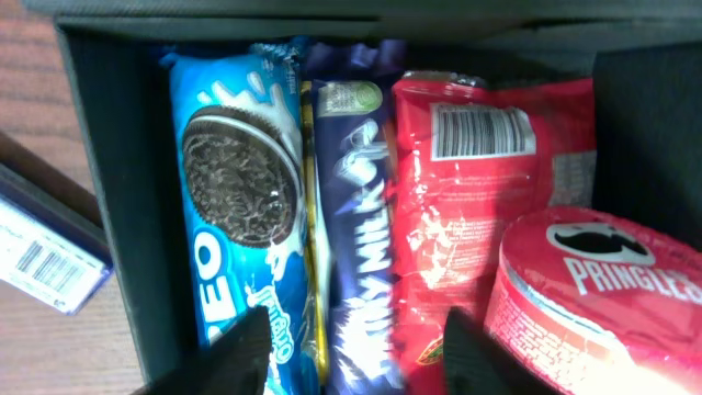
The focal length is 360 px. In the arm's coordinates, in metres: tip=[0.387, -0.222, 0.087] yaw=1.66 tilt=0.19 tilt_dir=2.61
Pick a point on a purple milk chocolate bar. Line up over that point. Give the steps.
Purple milk chocolate bar: pixel (357, 221)
Spot straight below the gripper: (339, 255)
Offset right in the picture ~ 0.006 m
Offset up in the picture ~ 0.013 m
Picture right, in the arm's axes = (cos(yaw), sin(yaw)) = (cos(1.66), sin(1.66)) = (-0.089, 0.996)
Picture up, in the arm's axes = (-sin(yaw), cos(yaw)) = (-0.996, -0.089)
Move = offset right * picture right + offset up * picture up = 0.006 * (-0.089, 0.996) + 0.013 * (-0.996, -0.089) = (-0.013, 0.005) m
Goal = tip + move = (0.387, -0.222) + (-0.013, 0.005) = (0.374, -0.217) m
Length of the move = sqrt((-0.013)**2 + 0.005**2) = 0.014 m
Lined up to begin with (within 0.02 m)? 0.014 < 0.02, so yes
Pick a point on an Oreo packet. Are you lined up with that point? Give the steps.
Oreo packet: pixel (236, 187)
Spot straight below the gripper: (339, 255)
Offset right in the picture ~ -0.035 m
Offset up in the picture ~ 0.029 m
Picture right, in the arm's axes = (cos(yaw), sin(yaw)) = (cos(1.66), sin(1.66)) = (-0.089, 0.996)
Picture up, in the arm's axes = (-sin(yaw), cos(yaw)) = (-0.996, -0.089)
Move = offset right * picture right + offset up * picture up = -0.035 * (-0.089, 0.996) + 0.029 * (-0.996, -0.089) = (-0.026, -0.037) m
Goal = tip + move = (0.387, -0.222) + (-0.026, -0.037) = (0.361, -0.259) m
Length of the move = sqrt((-0.026)**2 + (-0.037)**2) = 0.045 m
Lined up (within 0.02 m)? 0.045 >= 0.02, so no
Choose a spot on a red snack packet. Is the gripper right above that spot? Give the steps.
Red snack packet: pixel (461, 209)
Spot straight below the gripper: (339, 255)
Offset right in the picture ~ 0.048 m
Offset up in the picture ~ 0.016 m
Picture right, in the arm's axes = (cos(yaw), sin(yaw)) = (cos(1.66), sin(1.66)) = (-0.089, 0.996)
Picture up, in the arm's axes = (-sin(yaw), cos(yaw)) = (-0.996, -0.089)
Move = offset right * picture right + offset up * picture up = 0.048 * (-0.089, 0.996) + 0.016 * (-0.996, -0.089) = (-0.020, 0.046) m
Goal = tip + move = (0.387, -0.222) + (-0.020, 0.046) = (0.367, -0.176) m
Length of the move = sqrt((-0.020)**2 + 0.046**2) = 0.050 m
Lined up (within 0.02 m)? 0.050 >= 0.02, so no
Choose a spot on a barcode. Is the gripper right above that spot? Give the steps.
Barcode: pixel (43, 251)
Spot straight below the gripper: (339, 255)
Offset right in the picture ~ -0.129 m
Offset up in the picture ~ -0.011 m
Picture right, in the arm's axes = (cos(yaw), sin(yaw)) = (cos(1.66), sin(1.66)) = (-0.089, 0.996)
Picture up, in the arm's axes = (-sin(yaw), cos(yaw)) = (-0.996, -0.089)
Move = offset right * picture right + offset up * picture up = -0.129 * (-0.089, 0.996) + (-0.011) * (-0.996, -0.089) = (0.022, -0.128) m
Goal = tip + move = (0.387, -0.222) + (0.022, -0.128) = (0.409, -0.350) m
Length of the move = sqrt(0.022**2 + (-0.128)**2) = 0.130 m
Lined up (within 0.02 m)? 0.130 >= 0.02, so no
